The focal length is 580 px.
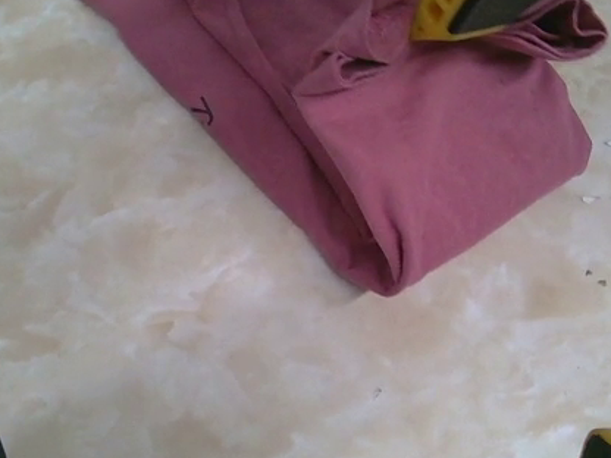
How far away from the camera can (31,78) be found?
14.41 inches

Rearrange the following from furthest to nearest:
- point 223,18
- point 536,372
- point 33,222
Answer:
point 223,18 > point 33,222 > point 536,372

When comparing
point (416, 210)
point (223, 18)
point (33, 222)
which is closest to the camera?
point (416, 210)

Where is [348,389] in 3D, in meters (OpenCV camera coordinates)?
(0.021, 0.077, 0.276)

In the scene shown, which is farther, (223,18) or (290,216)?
(223,18)

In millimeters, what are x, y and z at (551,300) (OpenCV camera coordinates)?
(130, 38, 309)

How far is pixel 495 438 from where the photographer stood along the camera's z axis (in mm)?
269

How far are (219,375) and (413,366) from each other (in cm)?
9.5

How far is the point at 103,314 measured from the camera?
28.7 cm

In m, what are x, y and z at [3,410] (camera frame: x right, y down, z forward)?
(-0.140, 0.084, 0.259)

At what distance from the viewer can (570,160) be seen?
0.328m

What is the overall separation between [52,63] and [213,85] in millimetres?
110

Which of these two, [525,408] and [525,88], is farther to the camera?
[525,88]

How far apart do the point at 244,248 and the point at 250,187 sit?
0.041 meters

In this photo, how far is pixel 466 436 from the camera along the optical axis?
26.9cm

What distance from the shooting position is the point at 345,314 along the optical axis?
29.7 cm

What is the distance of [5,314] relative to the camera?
0.927 ft

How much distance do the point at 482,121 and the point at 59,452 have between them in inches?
10.28

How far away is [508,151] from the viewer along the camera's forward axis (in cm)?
31.7

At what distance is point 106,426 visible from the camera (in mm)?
259

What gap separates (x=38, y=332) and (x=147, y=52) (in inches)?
7.74

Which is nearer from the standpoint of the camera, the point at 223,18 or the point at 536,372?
the point at 536,372

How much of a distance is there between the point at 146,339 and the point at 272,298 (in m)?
0.066
